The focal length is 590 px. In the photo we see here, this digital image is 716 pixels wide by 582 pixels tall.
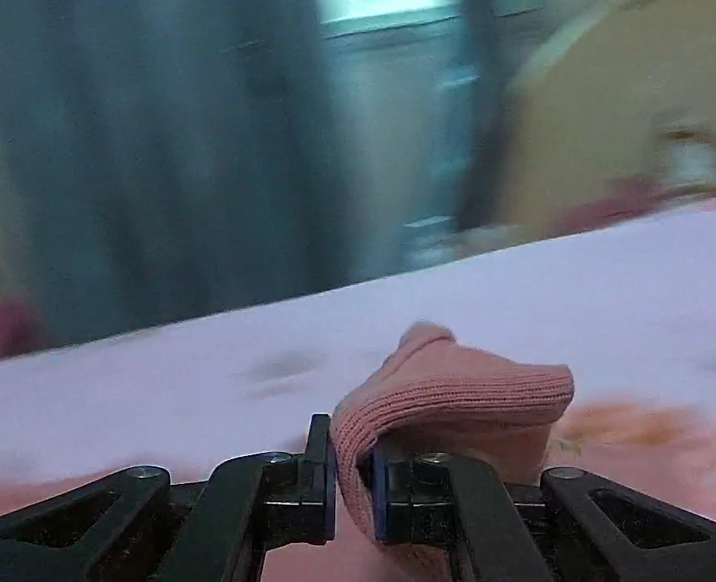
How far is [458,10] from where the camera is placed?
1.10 metres

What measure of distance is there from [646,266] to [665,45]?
101.9 cm

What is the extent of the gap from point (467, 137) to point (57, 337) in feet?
3.62

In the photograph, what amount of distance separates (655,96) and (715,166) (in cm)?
22.9

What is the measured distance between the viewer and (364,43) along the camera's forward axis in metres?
1.24

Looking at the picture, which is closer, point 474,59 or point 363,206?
point 474,59

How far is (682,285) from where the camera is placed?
16.70 inches

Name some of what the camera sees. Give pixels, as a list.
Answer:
- shirt (450, 395)

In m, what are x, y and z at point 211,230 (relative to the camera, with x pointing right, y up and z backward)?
(-0.325, 0.133, -1.293)

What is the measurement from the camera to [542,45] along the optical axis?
1194mm

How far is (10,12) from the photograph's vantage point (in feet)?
3.43

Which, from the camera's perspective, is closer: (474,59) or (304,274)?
(474,59)

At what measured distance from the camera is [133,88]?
115.3 cm

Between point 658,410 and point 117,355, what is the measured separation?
42.9 cm

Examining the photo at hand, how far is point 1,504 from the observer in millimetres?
330

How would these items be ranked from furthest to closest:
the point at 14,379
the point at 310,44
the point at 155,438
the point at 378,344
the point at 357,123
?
1. the point at 357,123
2. the point at 310,44
3. the point at 14,379
4. the point at 378,344
5. the point at 155,438

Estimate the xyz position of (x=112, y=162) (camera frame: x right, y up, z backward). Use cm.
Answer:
(-54.0, 28.2, -121.0)

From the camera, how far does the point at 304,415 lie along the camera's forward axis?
1.236 feet
